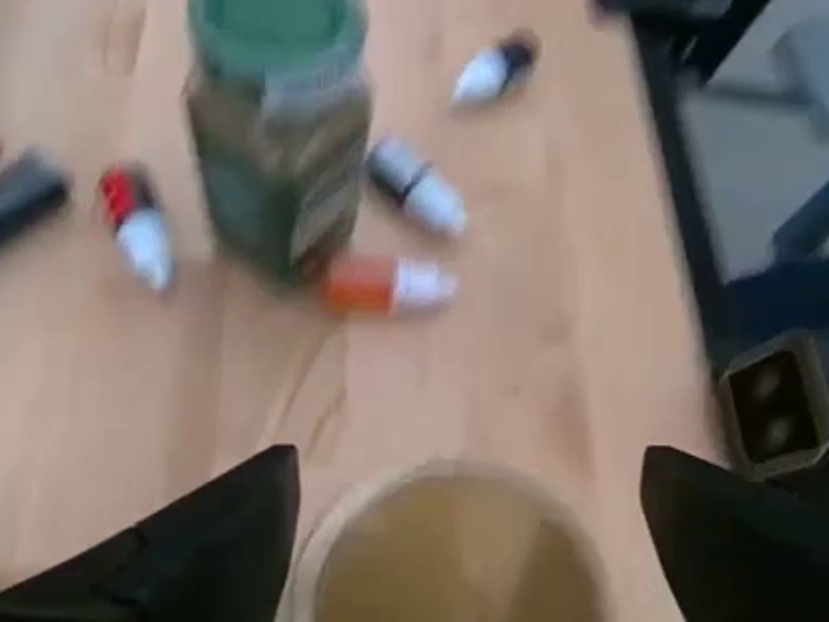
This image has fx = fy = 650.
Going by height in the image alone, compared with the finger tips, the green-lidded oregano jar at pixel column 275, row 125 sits higher.
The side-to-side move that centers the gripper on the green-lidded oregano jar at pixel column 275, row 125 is 0.05m to the left.
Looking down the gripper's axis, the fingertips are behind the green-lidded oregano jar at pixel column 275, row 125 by 0.09m.
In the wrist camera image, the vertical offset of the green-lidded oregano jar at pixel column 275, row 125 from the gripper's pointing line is 0.06m up.
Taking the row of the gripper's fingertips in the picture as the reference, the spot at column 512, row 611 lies below it.
